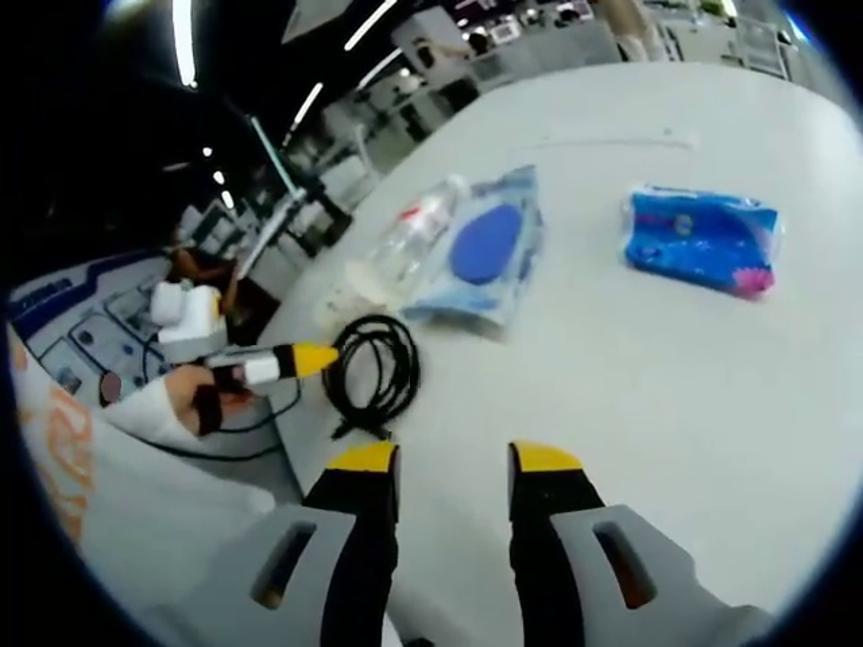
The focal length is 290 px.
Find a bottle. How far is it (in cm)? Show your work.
Position in the image: (397, 259)
Edge pixels: (398, 215), (436, 241)
Span in the image = sqrt((436 - 398)^2 + (241 - 215)^2) = 46 px
Physical span: about 5.7 cm
Depth = focal length * physical span / span in the image = 290 * 5.7 / 46 = 35.9 cm
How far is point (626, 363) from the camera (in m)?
0.156
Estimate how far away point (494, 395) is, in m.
0.199
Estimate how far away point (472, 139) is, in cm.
55.0
